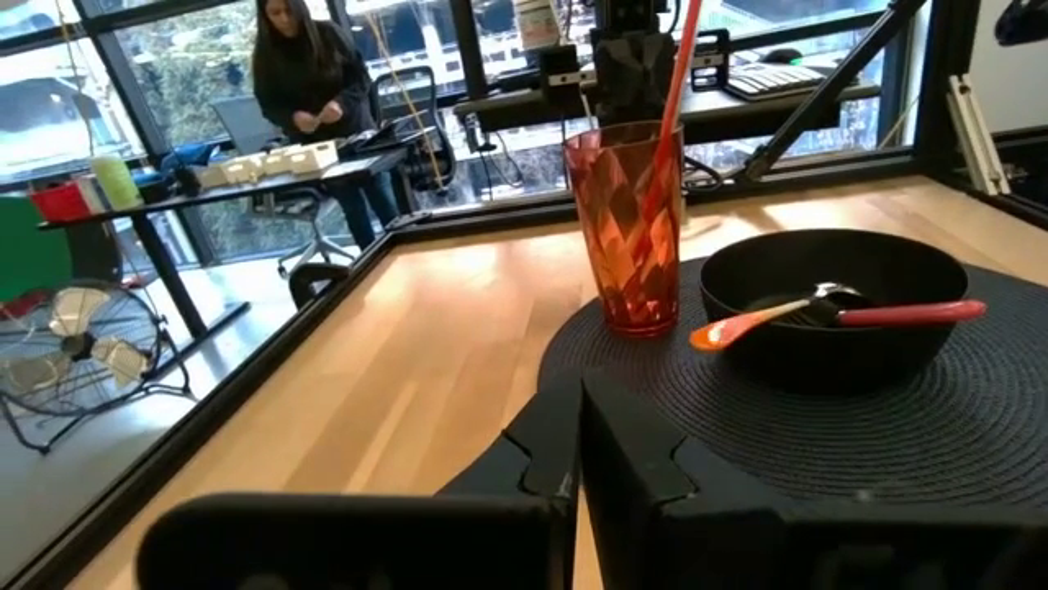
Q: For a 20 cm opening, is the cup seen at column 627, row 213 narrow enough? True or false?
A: True.
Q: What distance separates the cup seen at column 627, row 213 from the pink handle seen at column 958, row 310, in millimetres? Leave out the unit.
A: 213
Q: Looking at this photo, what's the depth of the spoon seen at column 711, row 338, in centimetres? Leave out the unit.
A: 30.4
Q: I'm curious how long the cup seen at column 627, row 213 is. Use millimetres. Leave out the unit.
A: 182
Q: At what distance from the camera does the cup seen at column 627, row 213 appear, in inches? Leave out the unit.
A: 16.0
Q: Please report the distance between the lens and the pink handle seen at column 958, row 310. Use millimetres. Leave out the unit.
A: 257
